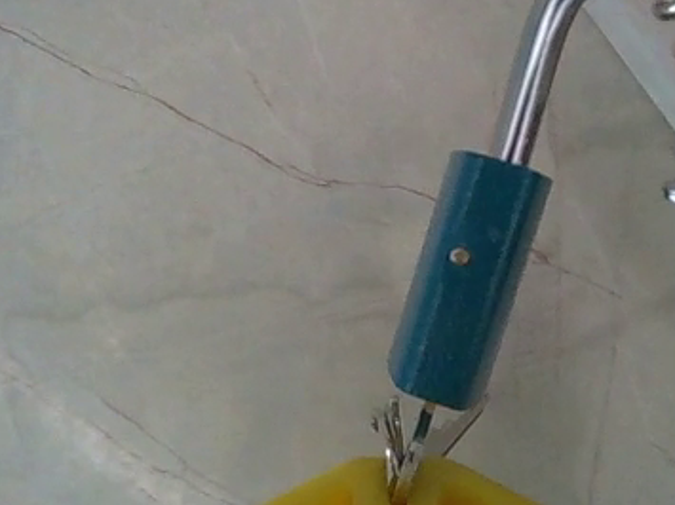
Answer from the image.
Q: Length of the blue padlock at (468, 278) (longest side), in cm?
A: 2.7 cm
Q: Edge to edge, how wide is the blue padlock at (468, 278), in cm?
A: 1.1 cm
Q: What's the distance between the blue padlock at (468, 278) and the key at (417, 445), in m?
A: 0.021 m
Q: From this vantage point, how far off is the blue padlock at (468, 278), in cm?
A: 8.1 cm
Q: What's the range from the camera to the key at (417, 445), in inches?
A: 3.4 in
